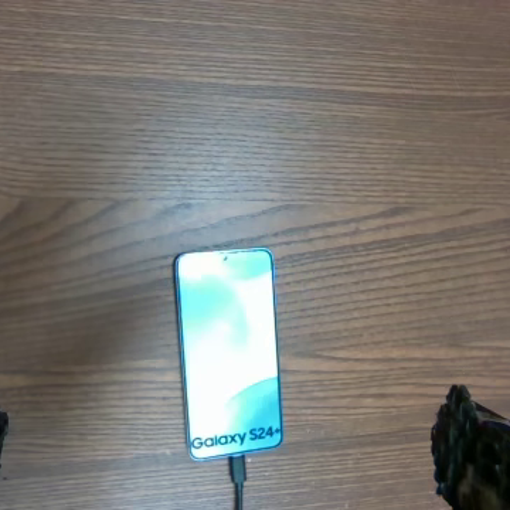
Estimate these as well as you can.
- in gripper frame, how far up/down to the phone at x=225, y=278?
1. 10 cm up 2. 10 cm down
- 2
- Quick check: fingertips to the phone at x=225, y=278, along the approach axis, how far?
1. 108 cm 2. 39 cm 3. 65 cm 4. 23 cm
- 4
